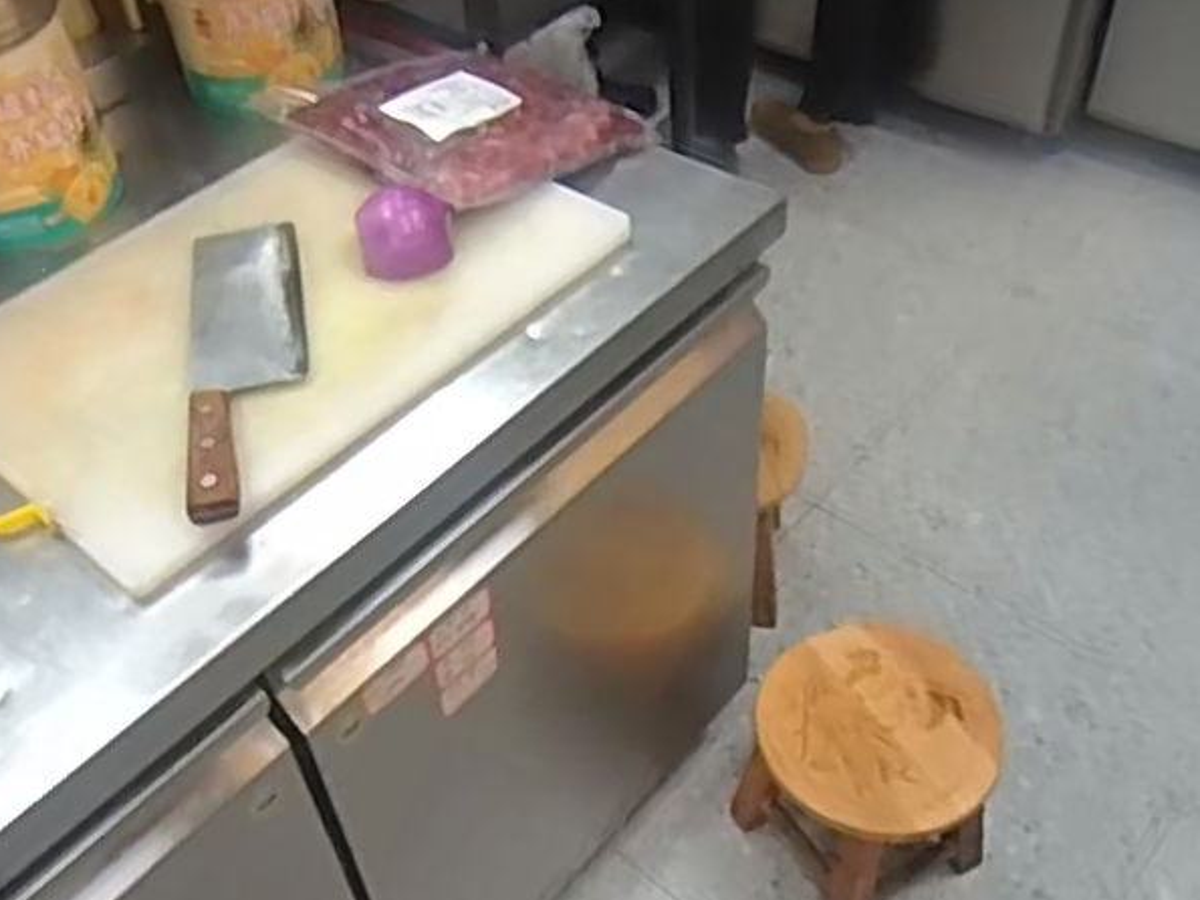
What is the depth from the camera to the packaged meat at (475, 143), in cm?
108.1
